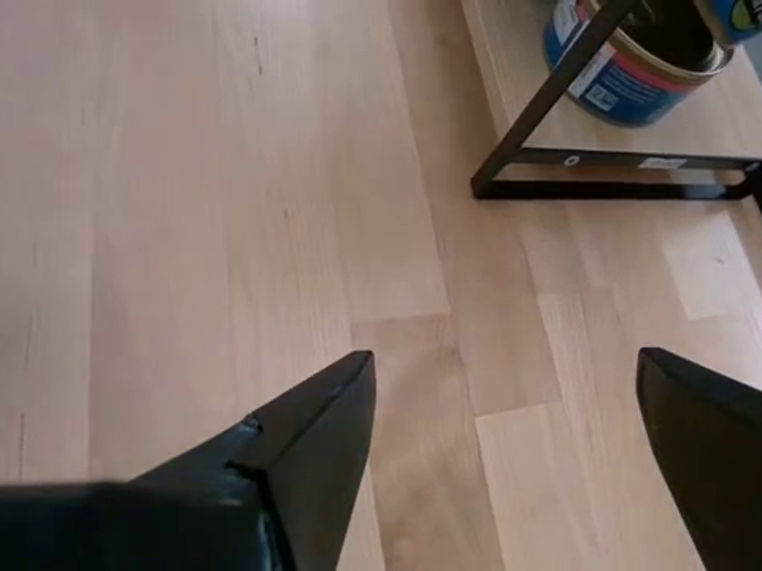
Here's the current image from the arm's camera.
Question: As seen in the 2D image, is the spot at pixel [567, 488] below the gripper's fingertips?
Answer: Yes.

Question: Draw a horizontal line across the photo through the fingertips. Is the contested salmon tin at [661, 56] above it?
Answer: Yes.

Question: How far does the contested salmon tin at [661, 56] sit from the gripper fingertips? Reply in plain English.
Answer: That's about 18.6cm.

